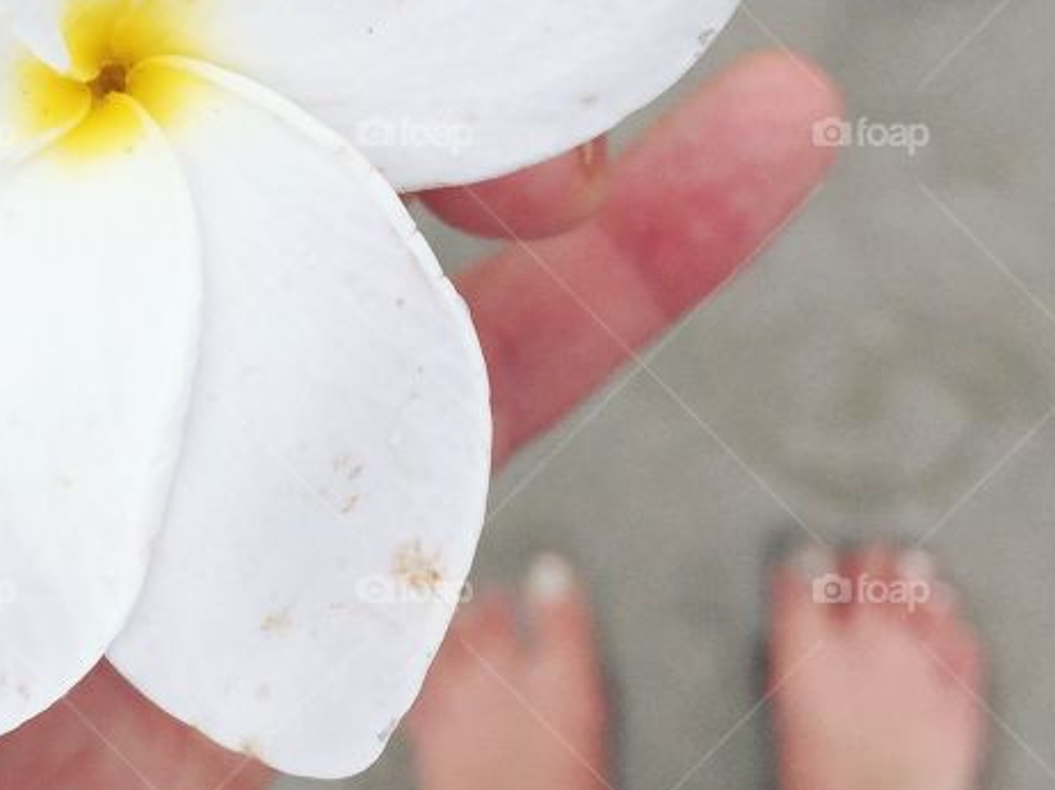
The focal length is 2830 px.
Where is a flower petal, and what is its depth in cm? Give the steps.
Location: (311, 446)
Endpoints: (304, 117), (311, 775)
Apparent size = sqrt((311 - 304)^2 + (775 - 117)^2) = 658 px
Real size: about 4.5 cm
Depth = focal length * real size / apparent size = 2830 * 4.5 / 658 = 19.4 cm
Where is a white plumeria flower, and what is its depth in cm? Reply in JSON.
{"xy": [87, 76], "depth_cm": 20.0}
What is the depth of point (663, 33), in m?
0.195
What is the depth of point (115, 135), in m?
0.198
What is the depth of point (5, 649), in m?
0.193
